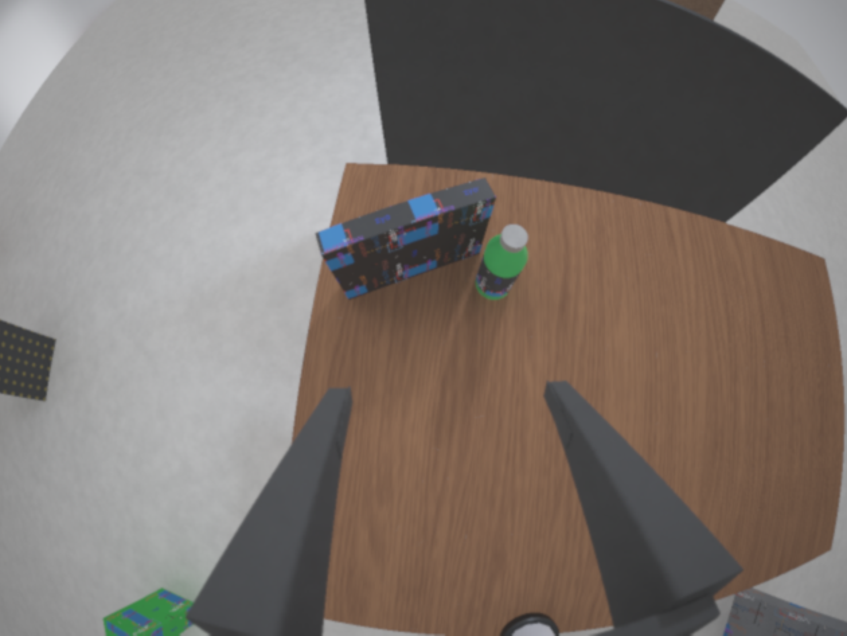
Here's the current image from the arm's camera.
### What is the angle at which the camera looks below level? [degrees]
75

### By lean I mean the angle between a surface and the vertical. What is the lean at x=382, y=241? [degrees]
1

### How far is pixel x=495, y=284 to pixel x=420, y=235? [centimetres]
12

